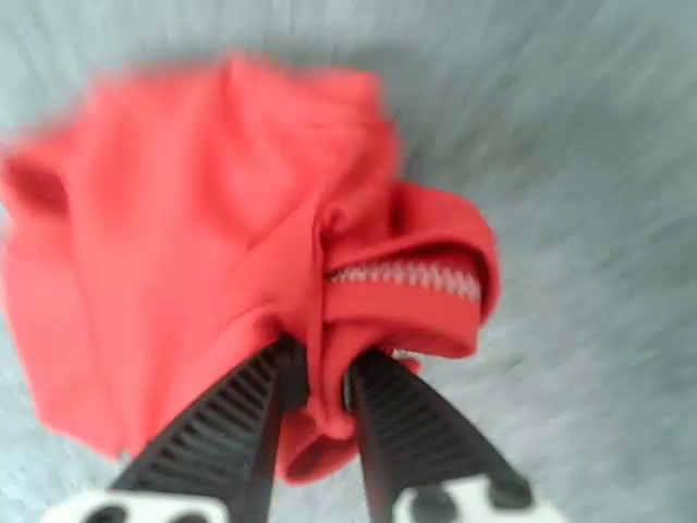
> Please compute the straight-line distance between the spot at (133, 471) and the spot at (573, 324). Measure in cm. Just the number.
17.0
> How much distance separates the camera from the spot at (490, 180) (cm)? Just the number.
19.0
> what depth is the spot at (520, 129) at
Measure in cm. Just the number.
18.5
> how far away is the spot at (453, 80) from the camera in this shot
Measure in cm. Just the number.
18.4
